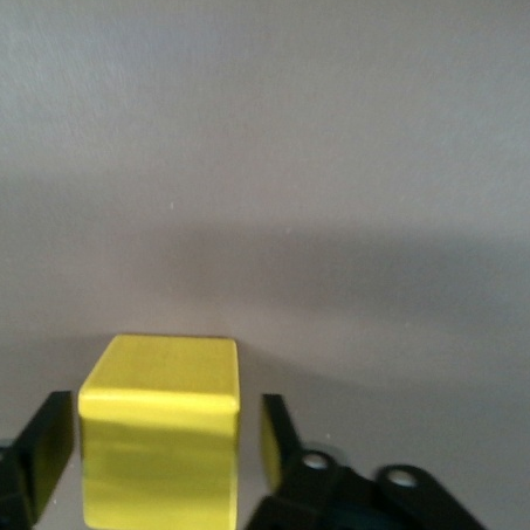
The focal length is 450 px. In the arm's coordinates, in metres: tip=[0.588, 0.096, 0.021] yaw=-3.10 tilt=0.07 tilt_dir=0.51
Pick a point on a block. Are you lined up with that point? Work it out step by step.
Block: at (158, 396)
Going straight down, the gripper lands at: (169, 415)
Gap right in the picture: about 0.000 m
Gap up in the picture: about 0.020 m
Picture right, in the arm's axes = (cos(yaw), sin(yaw)) = (cos(-3.10), sin(-3.10)) = (-0.999, -0.042)
Picture up, in the arm's axes = (-sin(yaw), cos(yaw)) = (0.042, -0.999)
Move = gap right * picture right + gap up * picture up = 0.000 * (-0.999, -0.042) + 0.020 * (0.042, -0.999) = (0.001, -0.020) m
New position = tip + move = (0.588, 0.096) + (0.001, -0.020) = (0.589, 0.076) m
Length of the move = sqrt(0.001^2 + (-0.020)^2) = 0.02002 m
Lined up (within 0.02 m)? 0.02002 >= 0.02, so no
